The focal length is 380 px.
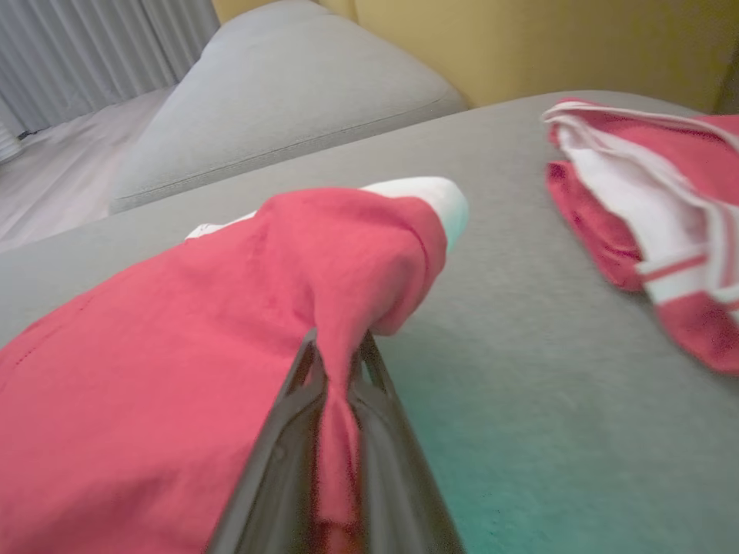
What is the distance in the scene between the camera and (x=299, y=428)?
68 mm

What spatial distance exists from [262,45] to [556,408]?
1.124 meters

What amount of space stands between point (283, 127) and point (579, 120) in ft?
1.314

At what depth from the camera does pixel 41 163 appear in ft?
7.097

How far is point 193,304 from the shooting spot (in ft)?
0.398

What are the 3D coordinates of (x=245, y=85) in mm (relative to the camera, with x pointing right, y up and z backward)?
(-221, 340, -679)

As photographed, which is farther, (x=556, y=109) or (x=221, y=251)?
(x=556, y=109)

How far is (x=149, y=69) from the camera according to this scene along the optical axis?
9.958 ft

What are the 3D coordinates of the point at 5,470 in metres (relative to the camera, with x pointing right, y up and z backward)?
(-0.100, -0.053, -0.089)

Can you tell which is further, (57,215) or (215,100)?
(57,215)

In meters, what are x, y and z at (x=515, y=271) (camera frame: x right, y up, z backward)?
(0.070, 0.002, -0.191)

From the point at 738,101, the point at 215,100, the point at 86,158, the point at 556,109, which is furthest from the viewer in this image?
the point at 86,158

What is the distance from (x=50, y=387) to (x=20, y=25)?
4045 millimetres

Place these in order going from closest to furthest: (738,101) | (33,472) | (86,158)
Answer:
(33,472) < (738,101) < (86,158)

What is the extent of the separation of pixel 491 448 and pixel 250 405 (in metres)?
0.087

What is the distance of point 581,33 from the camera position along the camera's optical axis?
1.506ft

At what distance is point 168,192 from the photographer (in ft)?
1.675

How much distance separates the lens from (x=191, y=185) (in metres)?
0.513

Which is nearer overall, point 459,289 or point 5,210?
point 459,289

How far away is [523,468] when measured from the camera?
4.93 inches

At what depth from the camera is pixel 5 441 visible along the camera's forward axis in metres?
0.098

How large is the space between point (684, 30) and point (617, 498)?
0.587 metres

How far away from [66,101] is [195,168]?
142.21 inches
